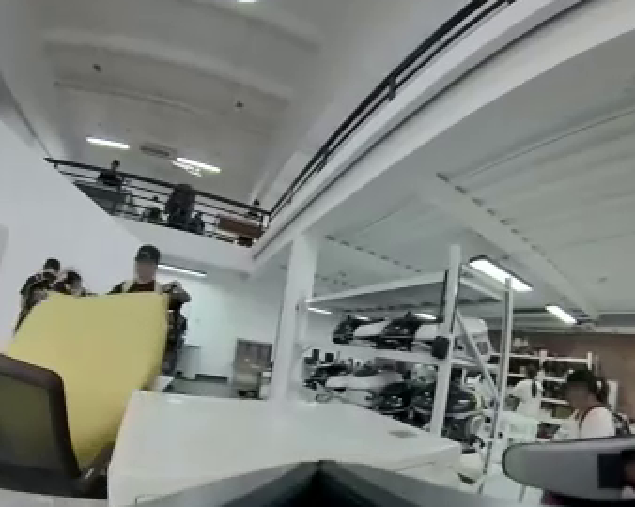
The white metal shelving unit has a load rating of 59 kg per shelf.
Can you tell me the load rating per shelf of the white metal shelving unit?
The white metal shelving unit is rated for 59 kg per shelf.
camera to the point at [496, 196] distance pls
The point at [496, 196] sits about 2.42 m away.
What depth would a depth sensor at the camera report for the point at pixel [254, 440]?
Approximately 0.24 m.
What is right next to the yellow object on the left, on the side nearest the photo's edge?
A dark-backed chair is next to the yellow object.
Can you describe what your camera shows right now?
I see a large white indoor space with a white surface in front of me, a person behind a big yellow object, shelves loaded with equipment, more people to the sides, and an upper level behind a black railing.
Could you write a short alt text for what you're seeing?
A wide-angle view of a white, two-level workspace with people, storage shelves and a railed balcony.
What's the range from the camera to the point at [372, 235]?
It's about 3.67 m away.
